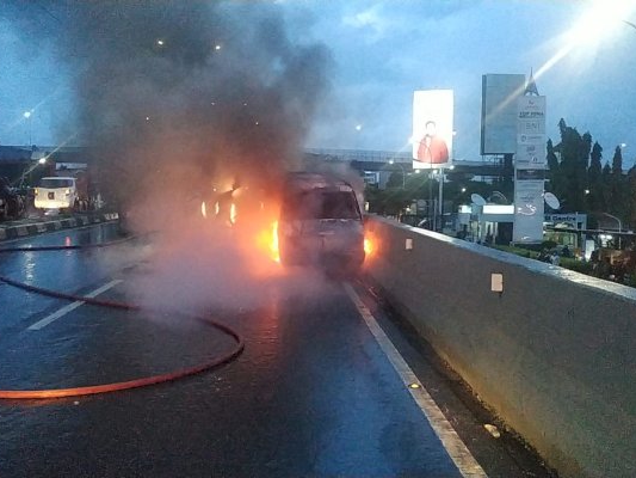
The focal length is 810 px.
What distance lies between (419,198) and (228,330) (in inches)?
2266

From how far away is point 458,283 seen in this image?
6.92 meters

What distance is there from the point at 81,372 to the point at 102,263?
9.53 m

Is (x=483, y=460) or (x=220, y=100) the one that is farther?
(x=220, y=100)

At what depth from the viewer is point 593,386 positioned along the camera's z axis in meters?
3.71

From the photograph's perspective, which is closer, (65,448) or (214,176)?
(65,448)

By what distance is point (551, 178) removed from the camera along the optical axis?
68.8m

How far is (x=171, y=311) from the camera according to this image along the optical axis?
9647 mm

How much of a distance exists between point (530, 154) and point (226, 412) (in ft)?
99.8

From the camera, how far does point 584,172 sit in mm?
67045

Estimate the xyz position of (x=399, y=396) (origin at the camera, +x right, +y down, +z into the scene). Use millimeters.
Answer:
(568, 1099, 5689)

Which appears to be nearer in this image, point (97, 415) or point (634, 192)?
point (97, 415)

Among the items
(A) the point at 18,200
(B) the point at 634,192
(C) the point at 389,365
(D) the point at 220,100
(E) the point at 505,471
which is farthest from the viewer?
(B) the point at 634,192

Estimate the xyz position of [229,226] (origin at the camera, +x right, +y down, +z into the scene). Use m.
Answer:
(-2.52, -0.36, 23.26)

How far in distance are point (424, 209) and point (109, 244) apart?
35.0 m

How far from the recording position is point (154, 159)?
83.0 ft

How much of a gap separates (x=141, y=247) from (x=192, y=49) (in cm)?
654

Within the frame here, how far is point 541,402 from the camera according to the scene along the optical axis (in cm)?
441

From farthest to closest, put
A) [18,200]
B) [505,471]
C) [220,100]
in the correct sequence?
[18,200] → [220,100] → [505,471]

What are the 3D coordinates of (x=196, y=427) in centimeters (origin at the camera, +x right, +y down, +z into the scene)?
(-73, 113, 489)

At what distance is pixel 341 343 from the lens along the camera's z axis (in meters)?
7.66

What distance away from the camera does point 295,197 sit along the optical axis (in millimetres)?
14189

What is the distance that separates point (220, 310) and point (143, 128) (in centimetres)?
1539
